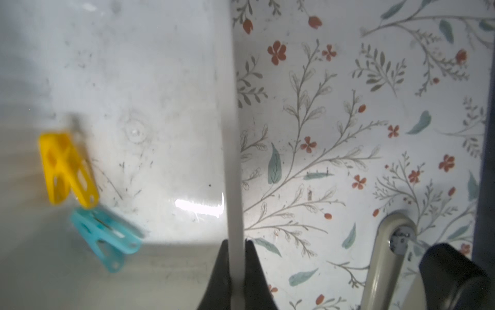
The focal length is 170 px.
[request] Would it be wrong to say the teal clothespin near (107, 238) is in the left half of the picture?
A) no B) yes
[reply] A
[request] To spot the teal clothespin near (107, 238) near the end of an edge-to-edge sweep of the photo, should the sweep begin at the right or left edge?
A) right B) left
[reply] A
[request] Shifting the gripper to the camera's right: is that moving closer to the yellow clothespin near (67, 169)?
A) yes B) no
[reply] B
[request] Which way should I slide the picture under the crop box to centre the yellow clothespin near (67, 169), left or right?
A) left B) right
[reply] B
